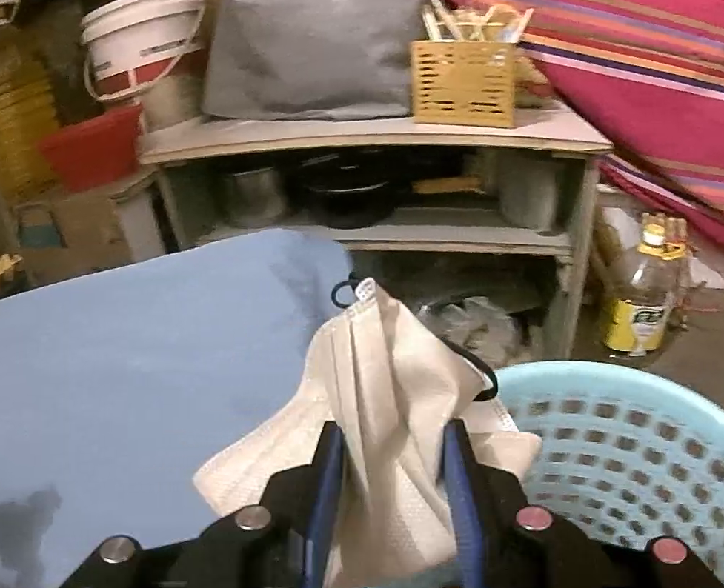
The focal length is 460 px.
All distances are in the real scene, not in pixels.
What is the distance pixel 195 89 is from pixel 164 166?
280mm

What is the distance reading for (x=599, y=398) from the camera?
0.26m

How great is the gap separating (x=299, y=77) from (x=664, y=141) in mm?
819

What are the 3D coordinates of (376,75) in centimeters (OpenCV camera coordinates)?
(2.0, -35.8, 68.5)

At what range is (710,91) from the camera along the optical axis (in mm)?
750

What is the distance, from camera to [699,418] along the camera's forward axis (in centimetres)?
22.0

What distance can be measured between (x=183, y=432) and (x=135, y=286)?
23.5 centimetres

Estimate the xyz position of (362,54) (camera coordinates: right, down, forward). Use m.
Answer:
(-0.005, -0.390, 0.670)

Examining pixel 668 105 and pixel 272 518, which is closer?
pixel 272 518

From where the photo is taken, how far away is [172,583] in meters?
0.06

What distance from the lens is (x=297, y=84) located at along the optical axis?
2.444 ft

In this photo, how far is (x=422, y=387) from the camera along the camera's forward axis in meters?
0.12

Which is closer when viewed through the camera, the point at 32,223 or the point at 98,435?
the point at 98,435

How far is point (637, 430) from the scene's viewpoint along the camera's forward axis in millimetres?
257

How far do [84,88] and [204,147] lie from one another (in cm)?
56.6

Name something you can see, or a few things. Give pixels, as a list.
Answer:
- clear plastic bottle [638, 322]

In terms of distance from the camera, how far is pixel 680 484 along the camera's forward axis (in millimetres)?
236

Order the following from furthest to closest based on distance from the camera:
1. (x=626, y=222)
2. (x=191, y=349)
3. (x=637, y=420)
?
(x=626, y=222) → (x=191, y=349) → (x=637, y=420)
